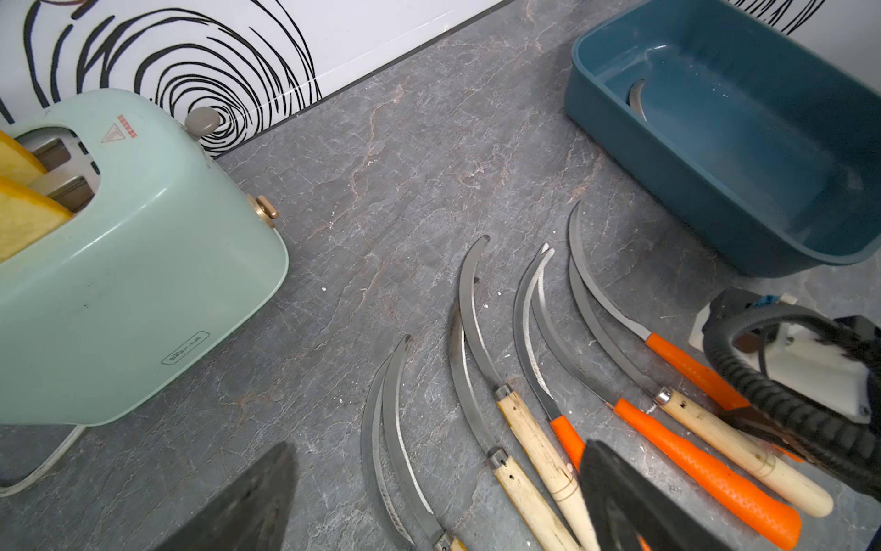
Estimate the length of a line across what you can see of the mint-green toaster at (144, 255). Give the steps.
True size: about 23.3 cm
Edges: (144, 98), (144, 401)
Size in pixels = 401 - 98 = 303 px
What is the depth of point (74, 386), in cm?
22.2
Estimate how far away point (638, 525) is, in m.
0.07
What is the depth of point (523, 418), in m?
0.27
